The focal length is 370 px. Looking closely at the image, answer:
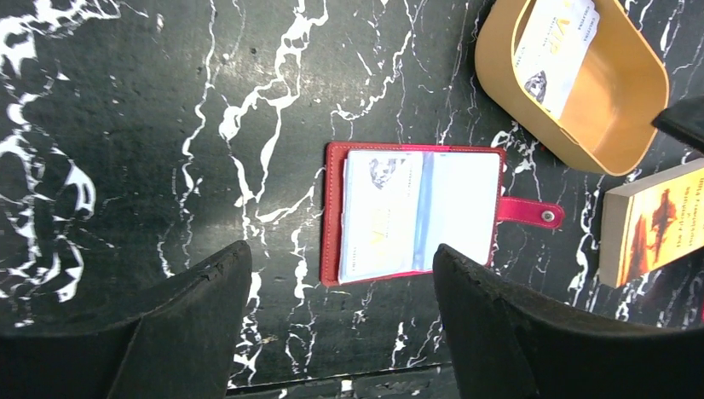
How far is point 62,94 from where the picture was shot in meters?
0.187

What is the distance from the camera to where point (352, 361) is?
0.974ft

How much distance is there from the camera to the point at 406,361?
12.61 inches

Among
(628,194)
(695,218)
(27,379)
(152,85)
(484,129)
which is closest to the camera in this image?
(27,379)

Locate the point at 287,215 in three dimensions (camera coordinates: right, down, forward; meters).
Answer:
(-0.044, 0.011, 0.249)

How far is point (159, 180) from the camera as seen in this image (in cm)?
21.3

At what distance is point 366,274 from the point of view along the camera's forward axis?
0.271 m

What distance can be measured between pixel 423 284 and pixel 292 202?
136 mm

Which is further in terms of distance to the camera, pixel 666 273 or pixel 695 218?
pixel 666 273

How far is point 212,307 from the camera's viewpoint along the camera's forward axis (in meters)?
0.104

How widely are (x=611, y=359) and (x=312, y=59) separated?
8.82 inches

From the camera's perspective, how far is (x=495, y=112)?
303mm

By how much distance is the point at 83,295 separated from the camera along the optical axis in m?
0.209

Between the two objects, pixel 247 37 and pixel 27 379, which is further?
pixel 247 37

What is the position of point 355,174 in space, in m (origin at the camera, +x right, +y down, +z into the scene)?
(0.003, -0.017, 0.251)

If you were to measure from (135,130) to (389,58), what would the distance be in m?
0.166

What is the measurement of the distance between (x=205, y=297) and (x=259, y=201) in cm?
14.4

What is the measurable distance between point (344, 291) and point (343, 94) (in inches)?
5.66

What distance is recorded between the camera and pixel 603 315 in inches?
16.87

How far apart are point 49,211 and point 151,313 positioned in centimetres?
17.2

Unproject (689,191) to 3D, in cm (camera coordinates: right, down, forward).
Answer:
(37.4, -0.9, 40.9)

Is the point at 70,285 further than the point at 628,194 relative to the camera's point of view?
No

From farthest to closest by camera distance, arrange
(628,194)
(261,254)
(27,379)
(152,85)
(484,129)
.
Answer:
1. (628,194)
2. (484,129)
3. (261,254)
4. (152,85)
5. (27,379)
